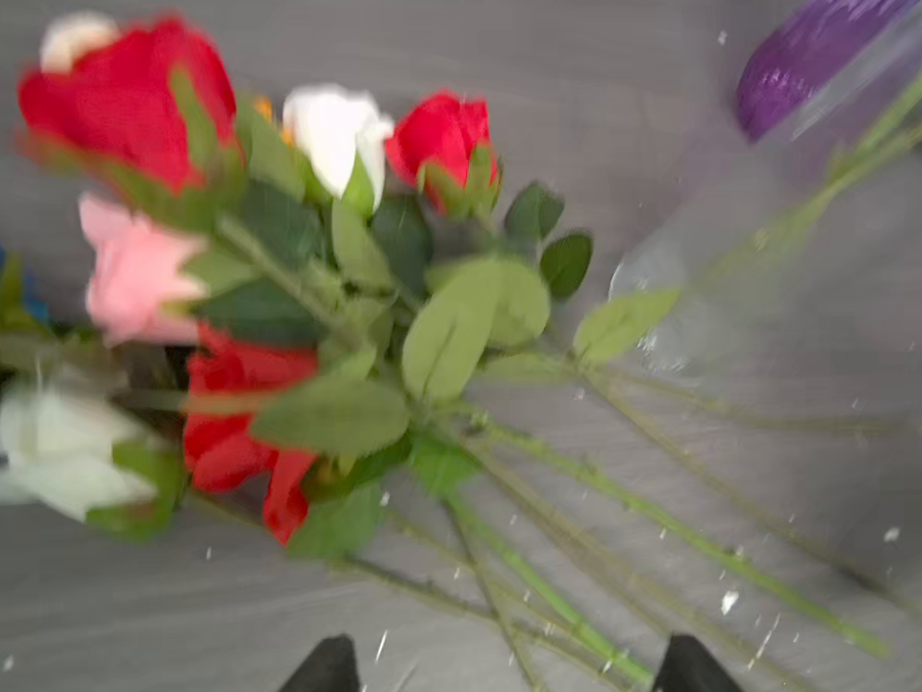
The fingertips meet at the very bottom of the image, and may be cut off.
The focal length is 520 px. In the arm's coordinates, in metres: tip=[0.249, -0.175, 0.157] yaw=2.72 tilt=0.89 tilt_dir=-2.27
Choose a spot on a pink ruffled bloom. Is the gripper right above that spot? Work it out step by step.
Pink ruffled bloom: pixel (136, 283)
Spot straight below the gripper: (385, 629)
Error right in the image ≈ -0.104 m
Error up in the image ≈ 0.109 m
Image right, in the arm's axes = (cos(yaw), sin(yaw)) = (cos(2.72), sin(2.72)) = (-0.912, 0.409)
Image up, in the arm's axes = (-sin(yaw), cos(yaw)) = (-0.409, -0.912)
Move = error right · image right + error up · image up = -0.104 · (-0.912, 0.409) + 0.109 · (-0.409, -0.912) = (0.050, -0.142) m
Target = tip + move = (0.249, -0.175) + (0.050, -0.142) = (0.299, -0.317) m
Length of the move = √(0.050² + (-0.142)²) = 0.151 m
Lined up (within 0.02 m)? 0.151 ≥ 0.02, so no
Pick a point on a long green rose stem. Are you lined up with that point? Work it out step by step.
Long green rose stem: pixel (749, 508)
Spot straight below the gripper: (385, 629)
Error right in the image ≈ 0.206 m
Error up in the image ≈ 0.057 m
Image right, in the arm's axes = (cos(yaw), sin(yaw)) = (cos(2.72), sin(2.72)) = (-0.912, 0.409)
Image up, in the arm's axes = (-sin(yaw), cos(yaw)) = (-0.409, -0.912)
Move = error right · image right + error up · image up = 0.206 · (-0.912, 0.409) + 0.057 · (-0.409, -0.912) = (-0.211, 0.032) m
Target = tip + move = (0.249, -0.175) + (-0.211, 0.032) = (0.038, -0.143) m
Length of the move = √((-0.211)² + 0.032²) = 0.213 m
Lined up (within 0.02 m)? 0.213 ≥ 0.02, so no
